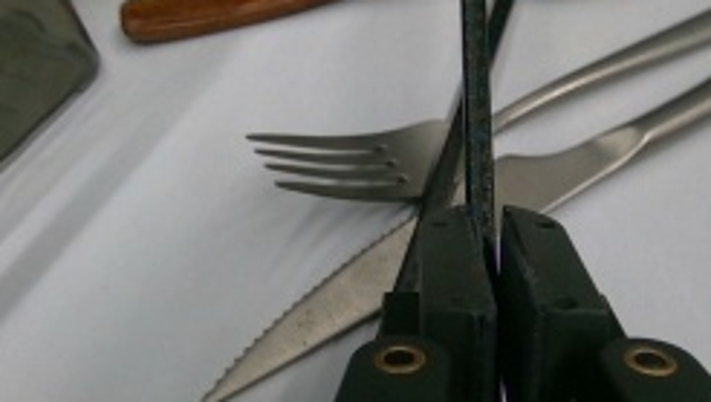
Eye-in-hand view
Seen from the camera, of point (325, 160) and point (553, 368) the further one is point (325, 160).
